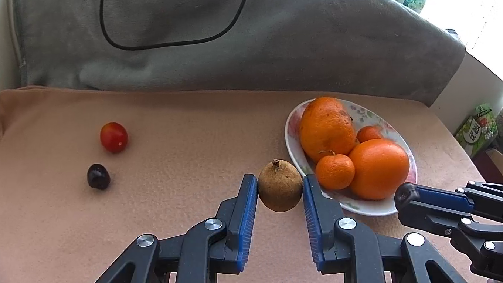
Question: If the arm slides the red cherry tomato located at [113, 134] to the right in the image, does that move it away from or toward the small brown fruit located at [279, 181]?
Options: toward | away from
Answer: toward

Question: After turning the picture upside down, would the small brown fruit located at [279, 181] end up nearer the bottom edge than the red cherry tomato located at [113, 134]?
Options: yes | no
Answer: no

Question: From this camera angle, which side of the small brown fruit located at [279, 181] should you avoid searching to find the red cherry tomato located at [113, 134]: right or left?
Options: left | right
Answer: right

